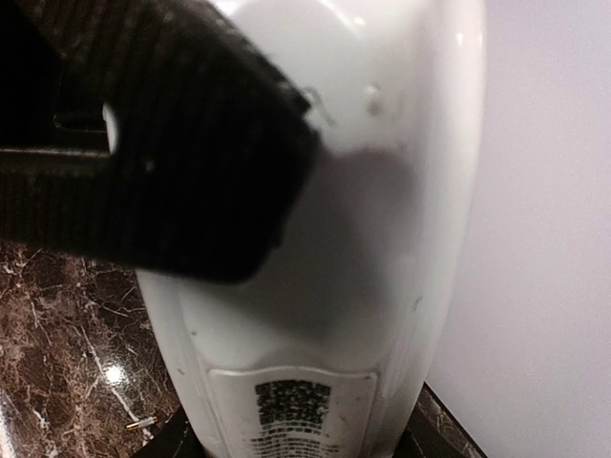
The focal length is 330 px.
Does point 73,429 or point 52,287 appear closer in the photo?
point 73,429

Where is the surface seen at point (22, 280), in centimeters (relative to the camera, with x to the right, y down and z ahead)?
(-43.4, 7.9, 38.8)

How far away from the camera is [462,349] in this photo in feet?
1.826

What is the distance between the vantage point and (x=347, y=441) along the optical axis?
2.40 inches

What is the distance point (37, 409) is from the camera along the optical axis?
277mm

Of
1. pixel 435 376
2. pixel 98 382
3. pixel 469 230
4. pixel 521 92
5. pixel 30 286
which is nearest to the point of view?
pixel 98 382

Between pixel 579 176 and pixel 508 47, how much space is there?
254 mm

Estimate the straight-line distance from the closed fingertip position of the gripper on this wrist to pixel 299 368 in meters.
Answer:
0.050

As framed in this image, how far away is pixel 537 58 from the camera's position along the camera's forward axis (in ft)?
1.302

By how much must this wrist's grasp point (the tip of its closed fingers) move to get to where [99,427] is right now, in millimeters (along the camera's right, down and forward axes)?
(-247, 196, 213)

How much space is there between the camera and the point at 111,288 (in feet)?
1.533

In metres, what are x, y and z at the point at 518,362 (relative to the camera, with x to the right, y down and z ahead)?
(0.411, 0.244, 0.475)

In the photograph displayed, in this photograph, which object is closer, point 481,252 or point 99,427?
point 99,427

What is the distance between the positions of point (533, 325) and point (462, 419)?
0.847 ft

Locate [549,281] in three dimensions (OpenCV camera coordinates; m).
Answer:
(0.428, 0.087, 0.436)

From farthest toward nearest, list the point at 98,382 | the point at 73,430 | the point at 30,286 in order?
the point at 30,286
the point at 98,382
the point at 73,430

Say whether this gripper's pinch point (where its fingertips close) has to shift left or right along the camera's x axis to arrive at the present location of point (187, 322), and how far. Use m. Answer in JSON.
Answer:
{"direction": "left", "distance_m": 0.018}

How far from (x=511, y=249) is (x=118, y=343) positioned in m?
0.649

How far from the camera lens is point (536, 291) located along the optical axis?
0.455 meters

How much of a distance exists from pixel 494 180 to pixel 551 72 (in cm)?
22.4

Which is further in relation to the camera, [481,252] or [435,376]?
[435,376]

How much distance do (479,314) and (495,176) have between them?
25.3 cm

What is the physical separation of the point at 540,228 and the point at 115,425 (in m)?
0.697

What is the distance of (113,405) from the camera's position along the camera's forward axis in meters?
0.338

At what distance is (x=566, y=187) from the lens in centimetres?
40.3

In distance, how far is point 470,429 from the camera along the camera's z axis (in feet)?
1.761

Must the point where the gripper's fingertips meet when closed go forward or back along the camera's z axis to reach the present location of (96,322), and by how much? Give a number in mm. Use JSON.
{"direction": "forward", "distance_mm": 318}
